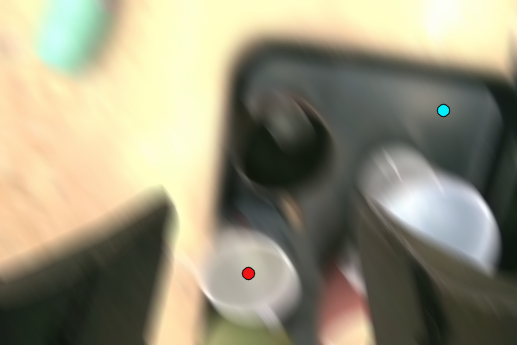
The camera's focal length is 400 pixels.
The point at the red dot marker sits 177 millimetres from the gripper's fingertips.
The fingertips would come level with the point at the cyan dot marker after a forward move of 167 millimetres.
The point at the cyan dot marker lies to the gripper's right.
